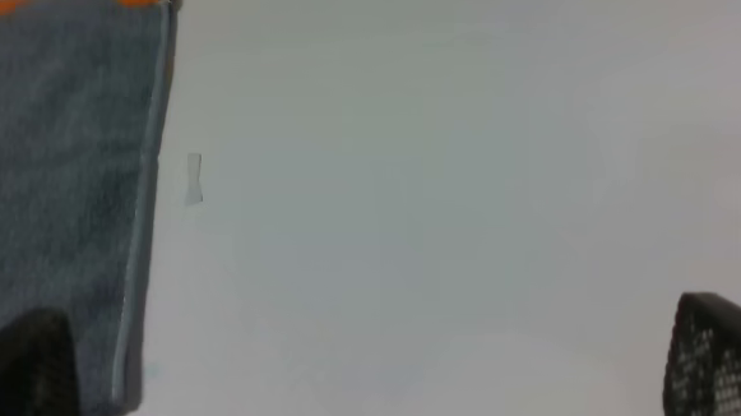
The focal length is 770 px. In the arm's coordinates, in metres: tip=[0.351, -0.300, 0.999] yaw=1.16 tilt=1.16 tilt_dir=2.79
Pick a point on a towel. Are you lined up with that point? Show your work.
Towel: at (37, 146)
Where the gripper would land if lowered vertically: below the image
Error right in the image: about -0.217 m
Error up in the image: about 0.294 m
Image right, in the arm's axes = (cos(yaw), sin(yaw)) = (cos(1.16), sin(1.16)) = (0.399, 0.917)
Image up, in the arm's axes = (-sin(yaw), cos(yaw)) = (-0.917, 0.399)
Move = error right * image right + error up * image up = -0.217 * (0.399, 0.917) + 0.294 * (-0.917, 0.399) = (-0.356, -0.082) m
Target = tip + move = (0.351, -0.300) + (-0.356, -0.082) = (-0.005, -0.382) m
Length of the move = sqrt((-0.356)^2 + (-0.082)^2) = 0.365 m
Lined up (within 0.02 m)? 0.365 >= 0.02, so no
